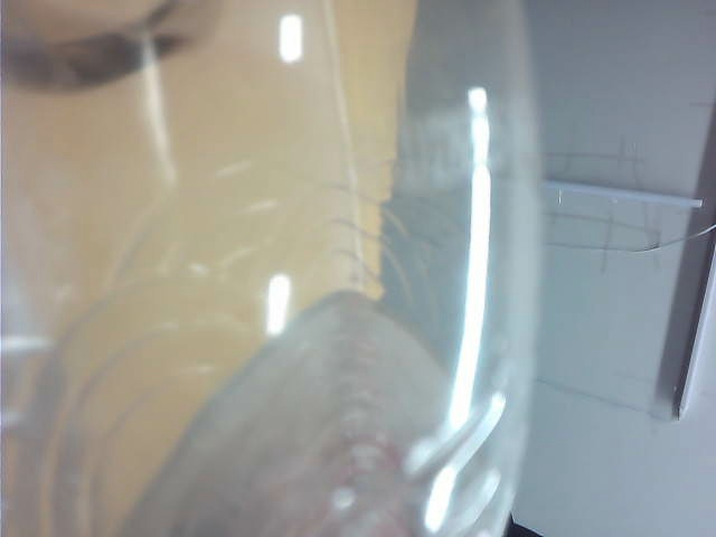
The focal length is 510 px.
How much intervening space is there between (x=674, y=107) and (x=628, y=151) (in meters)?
0.161

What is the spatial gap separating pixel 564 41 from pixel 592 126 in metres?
0.264

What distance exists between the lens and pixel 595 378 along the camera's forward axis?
1.535m

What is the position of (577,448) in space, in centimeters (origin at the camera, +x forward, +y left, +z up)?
(156.1, -65.1, -55.3)

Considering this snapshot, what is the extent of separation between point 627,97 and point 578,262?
48.7cm

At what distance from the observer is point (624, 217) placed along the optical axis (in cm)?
148.5

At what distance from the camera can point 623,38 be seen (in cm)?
145.3

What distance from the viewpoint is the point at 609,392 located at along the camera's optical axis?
1527mm

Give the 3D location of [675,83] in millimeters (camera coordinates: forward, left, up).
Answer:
(1419, -864, 511)

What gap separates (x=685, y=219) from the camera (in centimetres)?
143.3

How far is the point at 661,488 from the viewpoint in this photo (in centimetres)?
149.7

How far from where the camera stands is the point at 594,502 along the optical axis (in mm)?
1556

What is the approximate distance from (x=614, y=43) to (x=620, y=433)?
1139mm

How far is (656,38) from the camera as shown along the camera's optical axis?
1.426m

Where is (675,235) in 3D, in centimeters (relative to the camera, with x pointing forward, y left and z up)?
(144.5, -87.8, 8.9)

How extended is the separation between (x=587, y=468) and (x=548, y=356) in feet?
1.168

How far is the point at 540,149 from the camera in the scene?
1.547m

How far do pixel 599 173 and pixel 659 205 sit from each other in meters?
0.185
